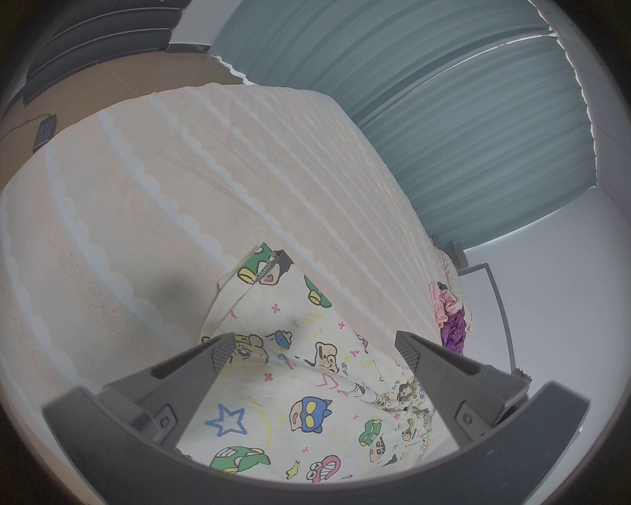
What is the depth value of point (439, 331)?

About 62.6 cm.

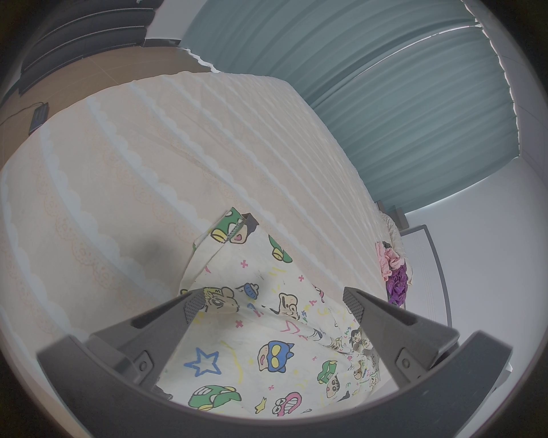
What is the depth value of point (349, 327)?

About 26.0 cm.

